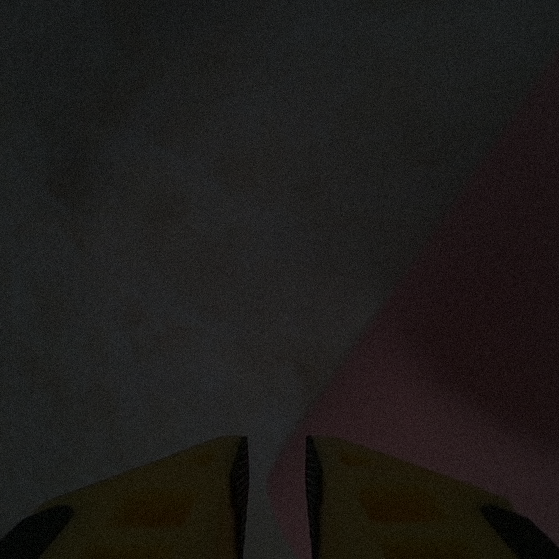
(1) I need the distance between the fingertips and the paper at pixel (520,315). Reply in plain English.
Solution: Roughly 6.9 centimetres.
